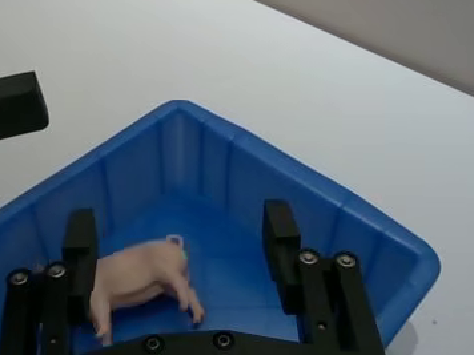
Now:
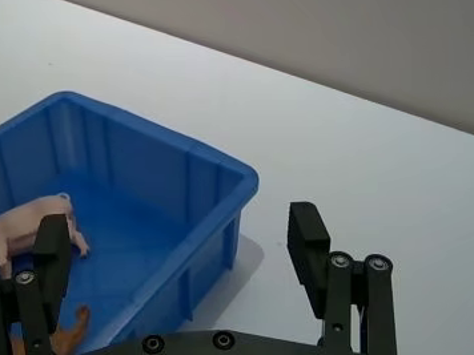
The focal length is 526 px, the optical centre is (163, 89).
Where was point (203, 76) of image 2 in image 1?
[327, 73]
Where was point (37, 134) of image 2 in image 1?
[145, 151]
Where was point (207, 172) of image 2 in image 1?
[363, 237]
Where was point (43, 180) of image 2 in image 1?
[146, 199]
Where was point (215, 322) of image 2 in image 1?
out of view
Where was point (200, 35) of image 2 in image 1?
[322, 18]
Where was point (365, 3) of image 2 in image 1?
out of view
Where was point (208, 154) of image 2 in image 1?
[368, 217]
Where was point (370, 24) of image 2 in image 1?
out of view
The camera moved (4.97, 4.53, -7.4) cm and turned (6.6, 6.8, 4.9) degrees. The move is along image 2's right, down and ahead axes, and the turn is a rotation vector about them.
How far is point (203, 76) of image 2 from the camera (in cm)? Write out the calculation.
Match in image 1: (327, 73)
Lens distortion: small
With the camera's turn undone = (327, 73) rotated by (-6.6, -6.8, -4.9) degrees = (262, 122)
Parallax in x = 262 - 203 = 59 px
Pixels from centre = 262 - 163 = 99 px
Depth = (focal length × move right - pixels from centre × move ahead) / parallax = (526 × 4.97 - 99 × (-7.4)) / 59 = (2614.22 - (-732.6)) / 59 = 3346.82 / 59 = 56.7 cm
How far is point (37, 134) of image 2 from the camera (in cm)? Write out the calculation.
Match in image 1: (145, 151)
Lens distortion: small
With the camera's turn undone = (145, 151) rotated by (-6.6, -6.8, -4.9) degrees = (89, 219)
Parallax in y = 219 - 134 = 85 px
Pixels from centre = 219 - 89 = 130 px
Depth = (focal length × move down - pixels from centre × move ahead) / parallax = (526 × 4.53 - 130 × (-7.4)) / 85 = (2382.78 - (-962)) / 85 = 3344.78 / 85 = 39.4 cm
